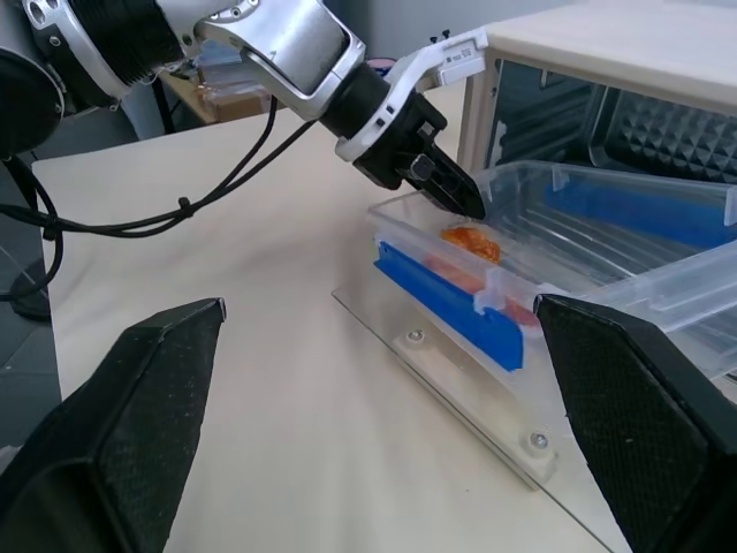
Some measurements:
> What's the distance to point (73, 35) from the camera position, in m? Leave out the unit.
0.229
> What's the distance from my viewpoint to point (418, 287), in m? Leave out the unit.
0.268
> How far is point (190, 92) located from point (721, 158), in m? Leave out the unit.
1.077
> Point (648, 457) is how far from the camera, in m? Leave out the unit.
0.064
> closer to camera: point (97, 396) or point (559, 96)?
point (97, 396)
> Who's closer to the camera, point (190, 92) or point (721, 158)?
point (721, 158)
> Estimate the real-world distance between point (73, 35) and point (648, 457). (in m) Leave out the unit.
0.289
